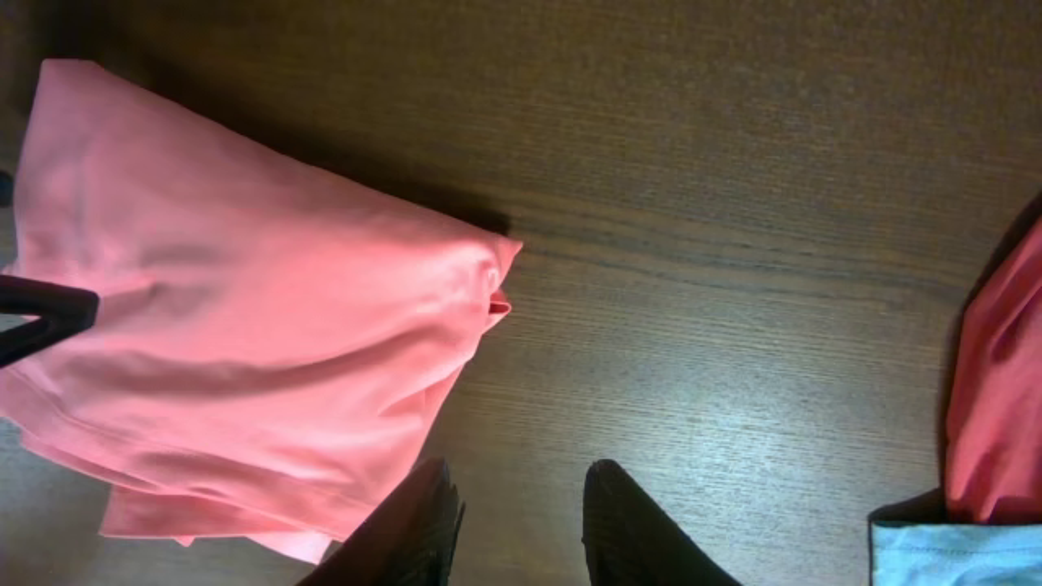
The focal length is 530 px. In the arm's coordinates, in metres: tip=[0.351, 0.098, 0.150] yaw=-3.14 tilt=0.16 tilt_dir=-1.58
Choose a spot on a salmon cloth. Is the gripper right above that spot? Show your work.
Salmon cloth: at (245, 396)
Going straight down, the gripper lands at: (517, 274)
Error right in the picture: about -0.112 m
Error up in the picture: about -0.042 m
Picture right, in the arm's axes = (cos(yaw), sin(yaw)) = (cos(-3.14), sin(-3.14)) = (-1.000, -0.002)
Picture up, in the arm's axes = (-sin(yaw), cos(yaw)) = (0.002, -1.000)
Move = error right * picture right + error up * picture up = -0.112 * (-1.000, -0.002) + (-0.042) * (0.002, -1.000) = (0.112, 0.042) m
Goal = tip + move = (0.351, 0.098) + (0.112, 0.042) = (0.463, 0.140) m
Distance to move = sqrt(0.112^2 + 0.042^2) = 0.120 m
Lined up (within 0.02 m)? 0.120 >= 0.02, so no
